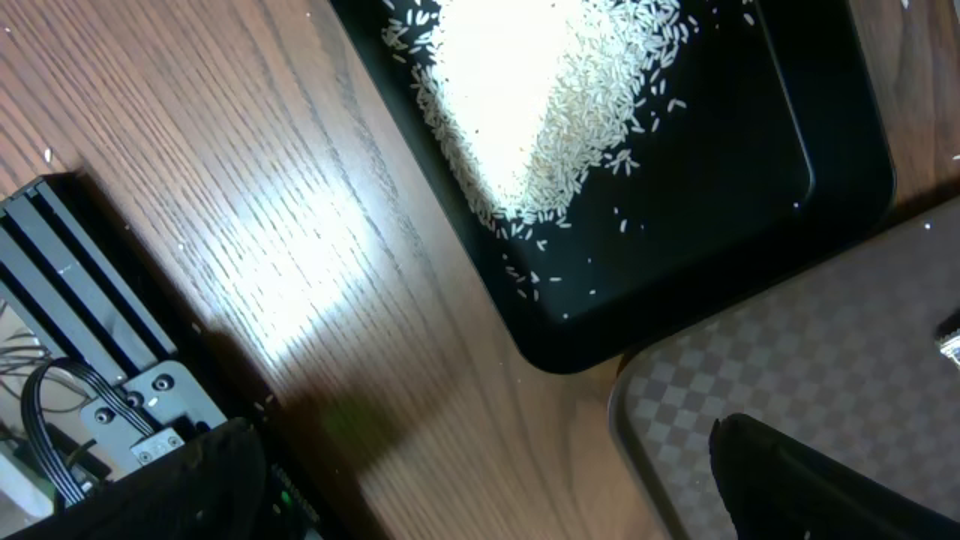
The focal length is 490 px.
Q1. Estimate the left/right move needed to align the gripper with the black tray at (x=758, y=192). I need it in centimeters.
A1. About 14.4 cm to the right.

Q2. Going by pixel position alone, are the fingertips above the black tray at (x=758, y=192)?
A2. No.

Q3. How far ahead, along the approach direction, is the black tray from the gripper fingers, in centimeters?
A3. It's 17.5 cm.

